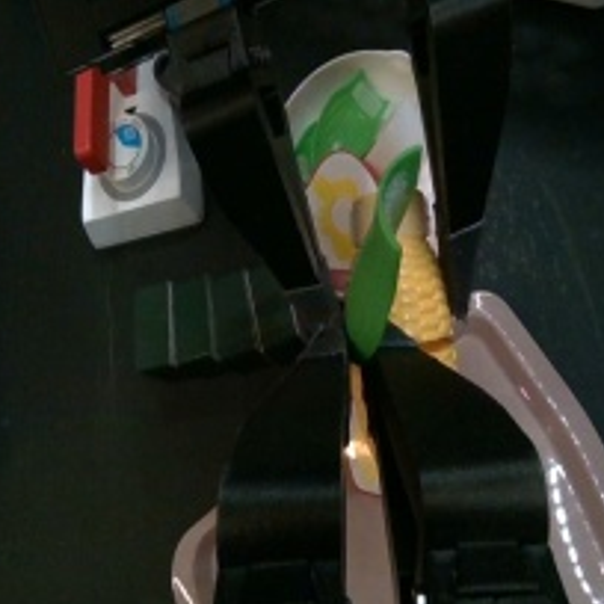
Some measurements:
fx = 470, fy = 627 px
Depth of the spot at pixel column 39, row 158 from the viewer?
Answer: It's 34.6 centimeters away.
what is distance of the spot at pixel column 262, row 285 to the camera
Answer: 24.6 centimeters, roughly.
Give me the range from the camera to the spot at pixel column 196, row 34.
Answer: Approximately 11.9 centimeters.
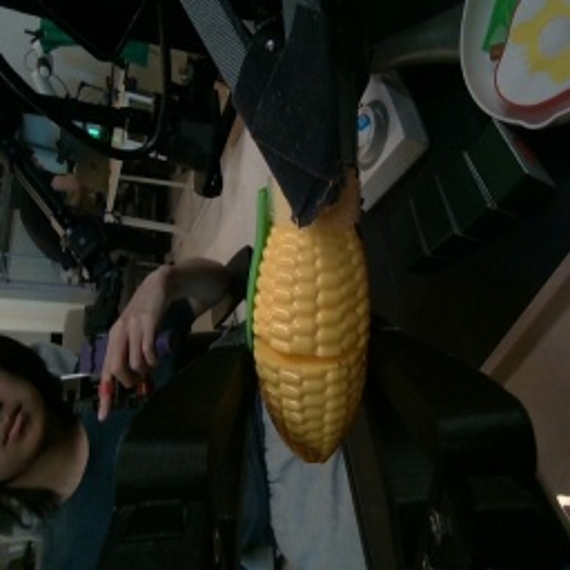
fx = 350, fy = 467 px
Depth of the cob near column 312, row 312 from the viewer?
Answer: It's 9.2 centimeters away.
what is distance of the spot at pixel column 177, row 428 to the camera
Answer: 7.5 centimeters, roughly.
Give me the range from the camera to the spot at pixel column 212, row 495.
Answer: Approximately 7.5 centimeters.
